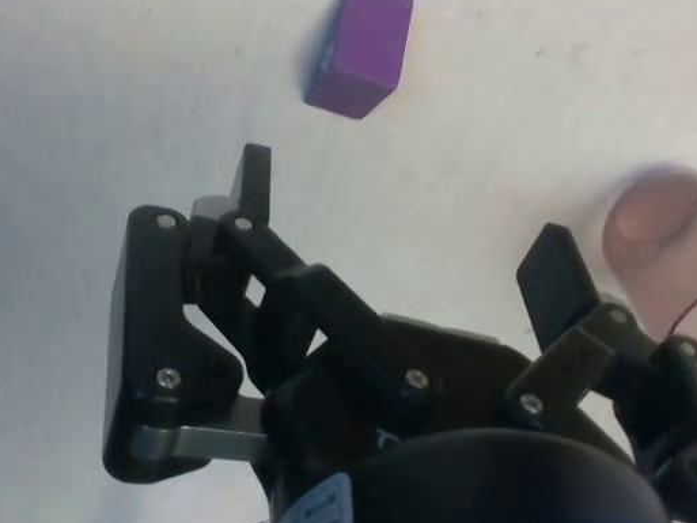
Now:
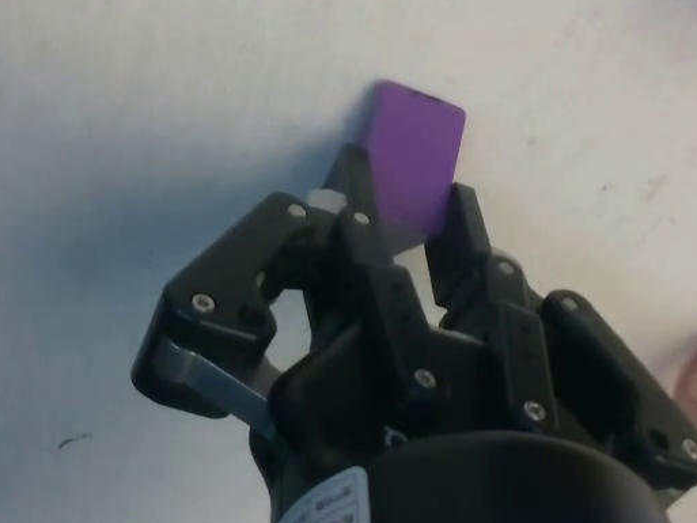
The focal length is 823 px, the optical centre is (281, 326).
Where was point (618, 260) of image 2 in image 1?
[553, 115]
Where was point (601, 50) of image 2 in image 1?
out of view
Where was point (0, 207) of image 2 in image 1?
[79, 70]
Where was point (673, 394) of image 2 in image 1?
[604, 233]
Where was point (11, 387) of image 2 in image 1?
[83, 225]
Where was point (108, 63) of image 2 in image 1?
out of view
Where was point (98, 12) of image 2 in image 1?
out of view
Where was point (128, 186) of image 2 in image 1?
[174, 53]
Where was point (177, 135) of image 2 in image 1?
[211, 10]
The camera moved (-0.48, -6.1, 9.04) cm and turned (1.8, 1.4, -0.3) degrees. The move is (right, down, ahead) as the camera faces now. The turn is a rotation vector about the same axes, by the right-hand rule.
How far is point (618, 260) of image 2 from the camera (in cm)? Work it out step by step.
Match in image 1: (553, 115)
Lens distortion: small
Without the rotation = (553, 115) rotated by (-1.8, -1.4, 0.3) degrees = (530, 145)
Disparity in y = 145 − 260 = -115 px
Pixels from centre = 145 − 326 = -181 px
Depth = (focal length × move down − pixels from centre × move ahead) / disparity = (823 × (-6.1) − (-181) × 9.04) / (-115) = (-5020.3 − (-1636.24)) / (-115) = -3384.06 / (-115) = 29.4 cm
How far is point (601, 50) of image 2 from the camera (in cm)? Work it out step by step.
Match in image 1: out of view, so can't triangulate
Depth ≈ 24.9 cm
